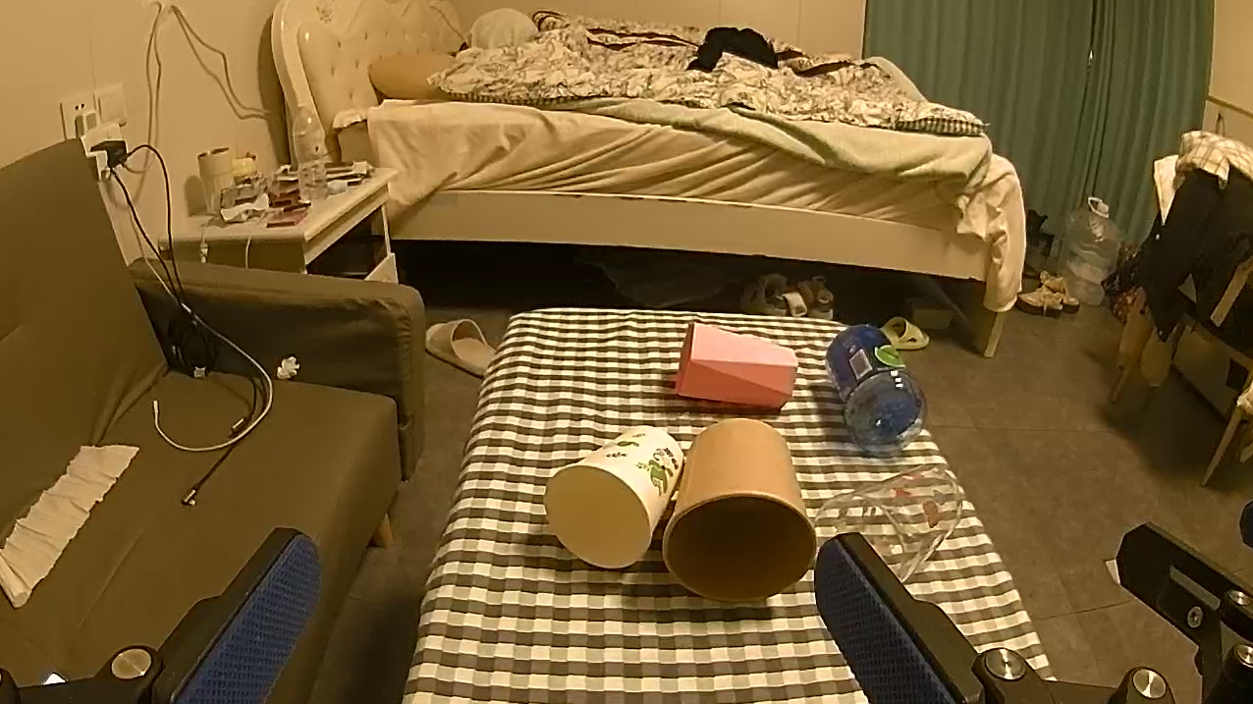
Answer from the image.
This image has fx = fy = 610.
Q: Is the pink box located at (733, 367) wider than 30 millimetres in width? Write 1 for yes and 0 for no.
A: 1
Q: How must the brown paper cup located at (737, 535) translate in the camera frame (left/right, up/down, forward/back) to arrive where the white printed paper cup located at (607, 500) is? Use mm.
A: Left by 85 millimetres, up by 30 millimetres and back by 19 millimetres
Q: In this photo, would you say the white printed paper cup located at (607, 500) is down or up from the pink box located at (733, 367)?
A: Down
